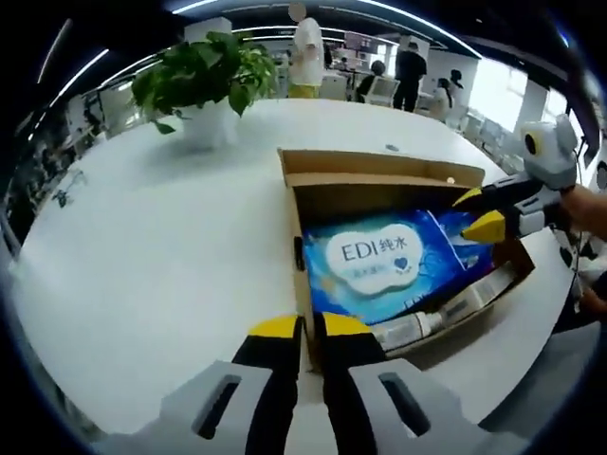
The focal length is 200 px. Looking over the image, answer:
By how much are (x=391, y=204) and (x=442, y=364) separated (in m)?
0.198

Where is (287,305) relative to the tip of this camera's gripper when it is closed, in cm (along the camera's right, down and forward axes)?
(-2.1, 3.1, 6.9)

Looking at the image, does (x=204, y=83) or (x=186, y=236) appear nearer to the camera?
(x=186, y=236)

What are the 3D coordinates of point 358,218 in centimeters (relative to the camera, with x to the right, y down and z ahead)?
(5.5, -0.8, 22.4)

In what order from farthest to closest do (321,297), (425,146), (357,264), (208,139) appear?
1. (425,146)
2. (208,139)
3. (357,264)
4. (321,297)

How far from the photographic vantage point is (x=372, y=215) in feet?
0.738

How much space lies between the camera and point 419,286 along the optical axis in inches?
7.01

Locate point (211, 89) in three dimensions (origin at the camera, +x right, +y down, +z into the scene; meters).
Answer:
(-0.201, -0.274, 0.296)

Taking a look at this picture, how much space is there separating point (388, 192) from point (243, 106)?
12.14 inches

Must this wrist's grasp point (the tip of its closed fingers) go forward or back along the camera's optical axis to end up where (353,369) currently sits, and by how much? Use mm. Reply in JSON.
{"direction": "back", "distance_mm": 70}

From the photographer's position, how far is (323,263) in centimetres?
19.3

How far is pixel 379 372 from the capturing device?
0.168ft

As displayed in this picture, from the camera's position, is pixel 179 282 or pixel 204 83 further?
pixel 204 83

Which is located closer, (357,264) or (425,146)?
(357,264)

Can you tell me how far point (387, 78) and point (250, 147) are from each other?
8.228 ft

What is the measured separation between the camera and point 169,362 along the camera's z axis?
5.07 inches

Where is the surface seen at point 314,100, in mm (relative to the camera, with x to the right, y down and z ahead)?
(16, -594, 822)

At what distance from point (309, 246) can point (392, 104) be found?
299.8 cm

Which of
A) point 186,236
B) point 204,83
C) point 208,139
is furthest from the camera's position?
point 208,139

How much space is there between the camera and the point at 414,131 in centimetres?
65.1

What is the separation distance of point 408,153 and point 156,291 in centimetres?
61.4

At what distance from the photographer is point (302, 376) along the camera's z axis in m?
0.143

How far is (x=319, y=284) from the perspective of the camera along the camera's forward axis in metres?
0.174

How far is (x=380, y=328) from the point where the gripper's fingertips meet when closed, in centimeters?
8.2

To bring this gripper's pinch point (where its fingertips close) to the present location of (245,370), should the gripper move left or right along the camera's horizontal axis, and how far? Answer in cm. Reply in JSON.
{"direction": "left", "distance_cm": 2.0}

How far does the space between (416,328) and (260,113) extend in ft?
2.520

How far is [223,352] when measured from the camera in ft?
0.496
